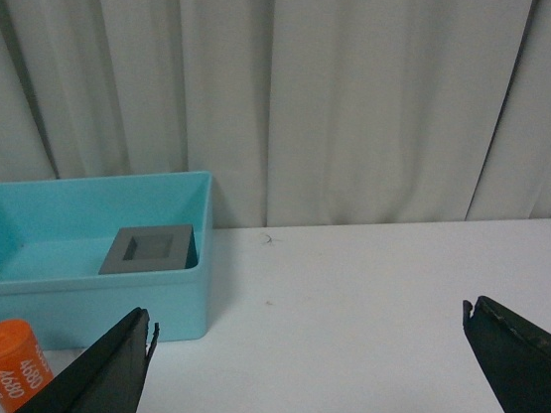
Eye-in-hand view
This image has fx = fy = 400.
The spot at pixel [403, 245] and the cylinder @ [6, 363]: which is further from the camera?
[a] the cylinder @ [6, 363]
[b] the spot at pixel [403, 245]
[b]
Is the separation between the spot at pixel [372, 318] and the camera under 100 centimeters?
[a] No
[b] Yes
[b]
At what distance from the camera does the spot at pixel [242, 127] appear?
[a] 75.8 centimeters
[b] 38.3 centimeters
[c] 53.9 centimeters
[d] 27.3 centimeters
[c]
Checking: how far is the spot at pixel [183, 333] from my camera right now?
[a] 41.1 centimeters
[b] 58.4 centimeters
[a]
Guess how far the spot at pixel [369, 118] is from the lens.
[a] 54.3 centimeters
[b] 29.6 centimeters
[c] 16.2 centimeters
[a]
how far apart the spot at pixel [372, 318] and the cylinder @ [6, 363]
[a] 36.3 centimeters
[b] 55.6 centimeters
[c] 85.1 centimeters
[a]
